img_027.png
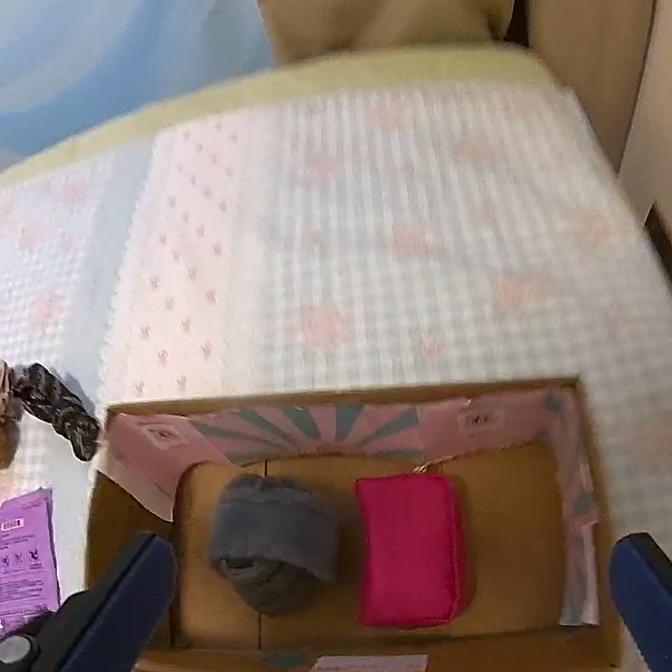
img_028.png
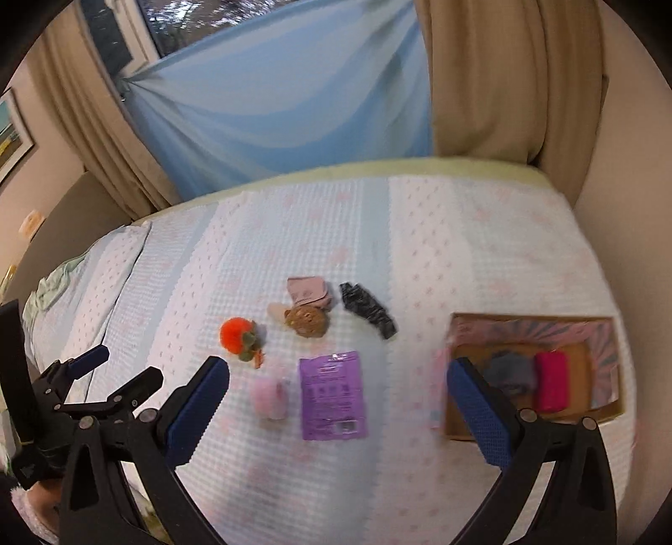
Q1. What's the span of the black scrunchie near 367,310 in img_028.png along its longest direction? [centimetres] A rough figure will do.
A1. 14cm.

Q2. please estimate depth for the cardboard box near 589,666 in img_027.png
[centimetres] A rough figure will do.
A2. It's roughly 21cm from the lens.

